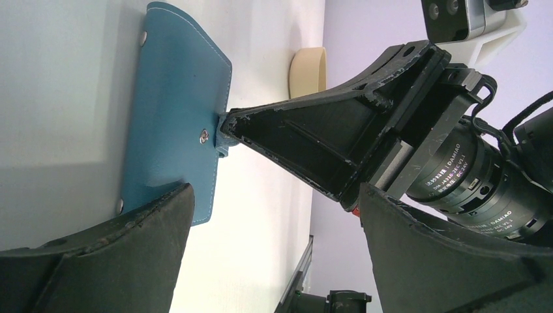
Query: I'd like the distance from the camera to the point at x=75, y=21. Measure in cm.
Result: 9.7 cm
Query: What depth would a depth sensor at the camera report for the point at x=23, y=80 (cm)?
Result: 8.3 cm
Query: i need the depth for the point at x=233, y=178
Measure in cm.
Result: 23.9 cm
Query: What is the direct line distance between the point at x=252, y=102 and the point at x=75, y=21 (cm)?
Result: 17.9 cm
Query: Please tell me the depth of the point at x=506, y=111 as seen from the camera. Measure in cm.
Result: 68.5 cm
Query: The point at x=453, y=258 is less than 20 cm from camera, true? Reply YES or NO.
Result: YES
